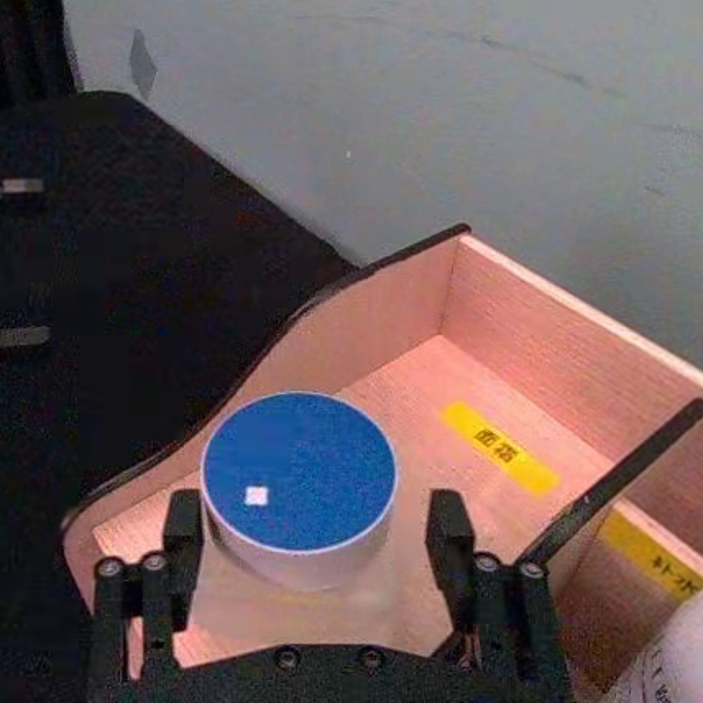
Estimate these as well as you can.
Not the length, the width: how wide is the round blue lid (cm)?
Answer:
4.6
